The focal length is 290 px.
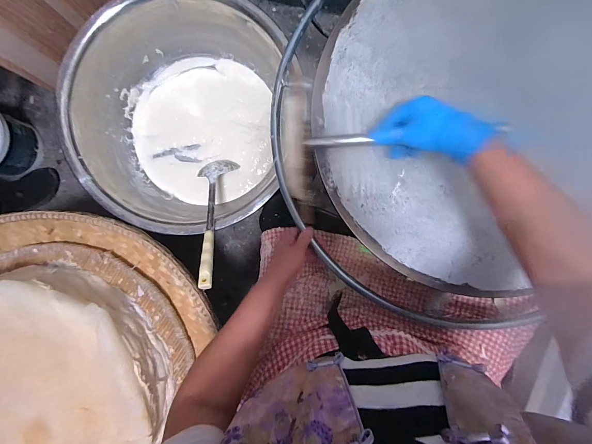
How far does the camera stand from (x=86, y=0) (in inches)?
27.11

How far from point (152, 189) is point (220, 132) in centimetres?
24.2

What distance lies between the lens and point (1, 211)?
934 millimetres

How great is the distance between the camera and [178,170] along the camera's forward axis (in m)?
0.781

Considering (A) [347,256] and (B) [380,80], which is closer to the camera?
(B) [380,80]

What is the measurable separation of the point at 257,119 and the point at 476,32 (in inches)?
20.14

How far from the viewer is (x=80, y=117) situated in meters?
0.665

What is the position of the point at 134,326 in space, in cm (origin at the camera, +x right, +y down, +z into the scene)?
(-33.9, 21.9, 60.2)

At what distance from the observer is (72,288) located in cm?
60.4

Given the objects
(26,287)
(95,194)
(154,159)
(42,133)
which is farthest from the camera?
(42,133)

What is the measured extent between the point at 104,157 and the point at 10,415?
1.878 ft

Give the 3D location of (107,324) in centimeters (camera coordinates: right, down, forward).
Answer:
(-35.7, 19.5, 54.1)

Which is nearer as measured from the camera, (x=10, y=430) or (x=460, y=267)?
(x=460, y=267)

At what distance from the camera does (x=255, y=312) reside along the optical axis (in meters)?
0.424

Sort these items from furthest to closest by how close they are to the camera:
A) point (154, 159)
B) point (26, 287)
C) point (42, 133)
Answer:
point (42, 133) > point (154, 159) > point (26, 287)

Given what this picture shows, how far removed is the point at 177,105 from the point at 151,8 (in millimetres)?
216

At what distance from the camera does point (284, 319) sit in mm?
517

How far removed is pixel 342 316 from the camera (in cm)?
55.9

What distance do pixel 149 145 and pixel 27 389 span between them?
606 millimetres

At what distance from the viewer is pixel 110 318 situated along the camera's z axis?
21.87 inches

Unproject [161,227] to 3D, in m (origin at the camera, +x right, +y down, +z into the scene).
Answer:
(-0.301, 0.012, 0.640)

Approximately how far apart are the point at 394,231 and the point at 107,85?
2.515 ft

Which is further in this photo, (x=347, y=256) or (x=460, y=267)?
(x=347, y=256)
